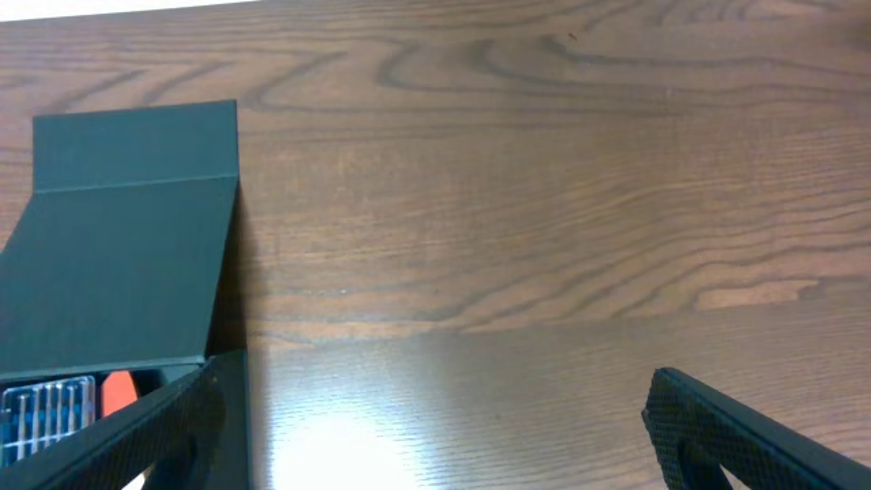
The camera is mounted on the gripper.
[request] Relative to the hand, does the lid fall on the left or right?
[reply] left
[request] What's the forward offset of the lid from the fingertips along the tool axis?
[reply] 0.27 metres
